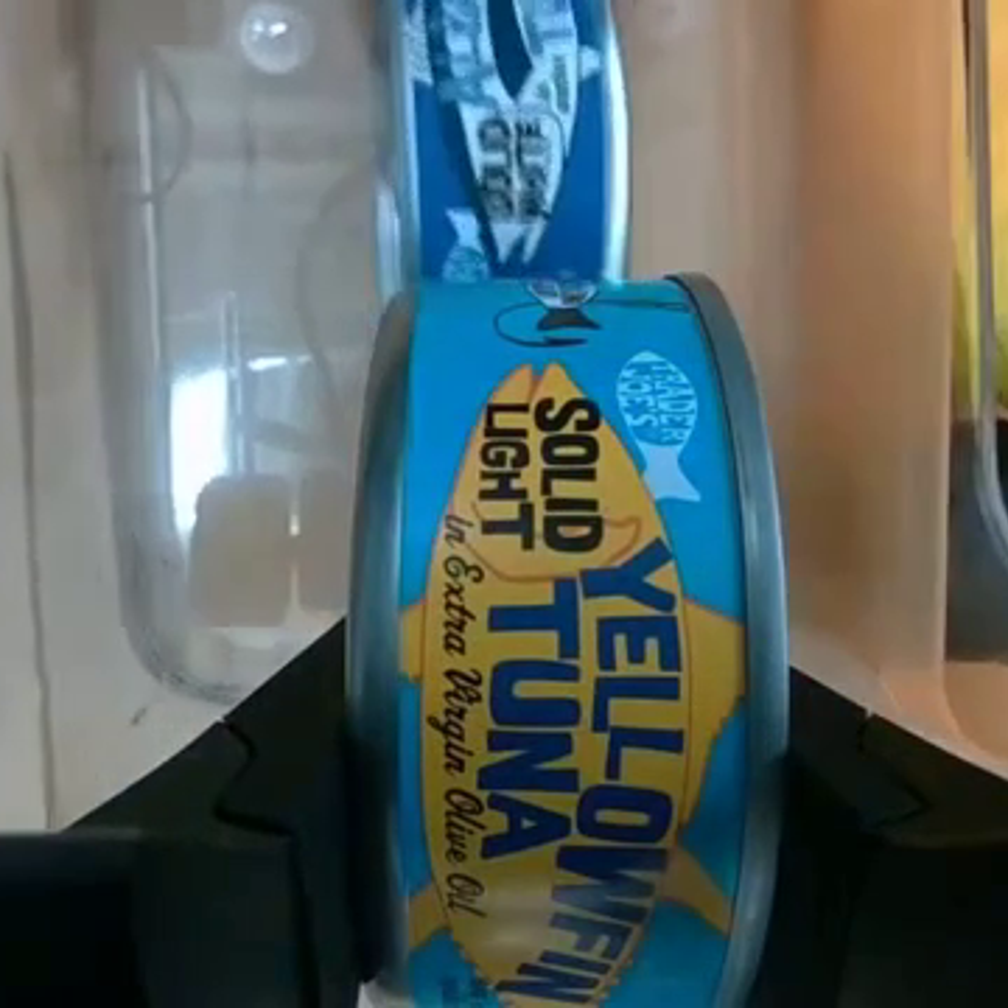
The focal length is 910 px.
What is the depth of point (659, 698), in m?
0.069
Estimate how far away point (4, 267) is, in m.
0.207
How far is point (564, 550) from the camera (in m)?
0.071
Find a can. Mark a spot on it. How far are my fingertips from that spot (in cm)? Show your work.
Where the fingertips would meet: pixel (537, 655), depth ≈ 10.9 cm
Can: pixel (569, 648), depth ≈ 6.9 cm
Forward = object depth - fingertip depth = 6.9 - 10.9 = -4.0 cm
Right of the fingertips ≈ -0.1 cm
Down from the fingertips ≈ -0.7 cm
Total distance = sqrt(forward^2 + right^2 + down^2) = sqrt((-4.0)^2 + (-0.1)^2 + (-0.7)^2) = 4.1 cm
